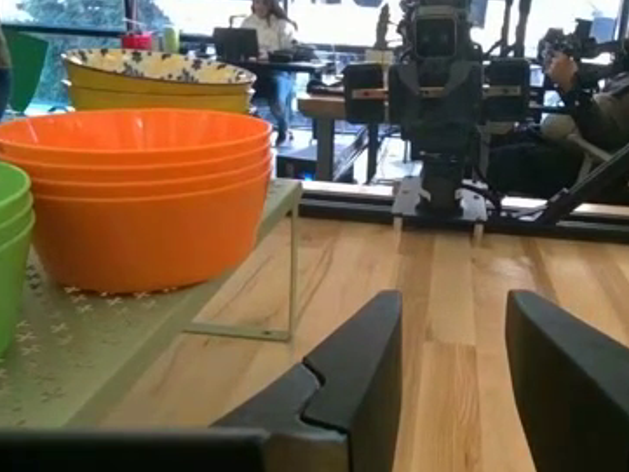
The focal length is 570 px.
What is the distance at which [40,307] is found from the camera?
0.247m

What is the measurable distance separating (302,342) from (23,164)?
293 millimetres

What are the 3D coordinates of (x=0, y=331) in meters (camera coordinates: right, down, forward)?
(-0.099, 0.031, 0.199)

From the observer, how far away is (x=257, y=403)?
0.220ft

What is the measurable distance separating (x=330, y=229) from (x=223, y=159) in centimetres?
50.5

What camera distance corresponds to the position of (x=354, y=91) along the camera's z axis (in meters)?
0.584

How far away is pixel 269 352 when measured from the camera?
0.466 m

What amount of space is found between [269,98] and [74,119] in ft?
12.289

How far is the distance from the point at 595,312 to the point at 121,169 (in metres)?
0.466

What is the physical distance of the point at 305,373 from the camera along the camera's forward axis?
2.88 inches

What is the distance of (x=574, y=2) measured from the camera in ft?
12.337

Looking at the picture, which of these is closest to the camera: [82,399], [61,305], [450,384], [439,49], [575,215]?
[82,399]

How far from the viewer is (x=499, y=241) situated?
70.2 cm

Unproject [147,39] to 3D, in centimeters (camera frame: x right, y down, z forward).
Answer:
(-123.9, -148.8, 446.3)

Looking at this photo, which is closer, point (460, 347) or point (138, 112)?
point (138, 112)

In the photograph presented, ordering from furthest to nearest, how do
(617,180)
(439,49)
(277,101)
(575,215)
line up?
(277,101), (575,215), (617,180), (439,49)

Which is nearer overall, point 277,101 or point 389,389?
point 389,389

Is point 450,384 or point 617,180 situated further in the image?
point 617,180

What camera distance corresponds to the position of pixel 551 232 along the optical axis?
713mm

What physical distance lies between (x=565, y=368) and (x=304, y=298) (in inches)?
19.20

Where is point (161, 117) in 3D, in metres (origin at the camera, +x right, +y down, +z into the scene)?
(-0.079, -0.063, 0.313)

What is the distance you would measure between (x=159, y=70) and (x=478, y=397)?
1.108 ft

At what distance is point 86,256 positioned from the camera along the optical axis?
246 millimetres
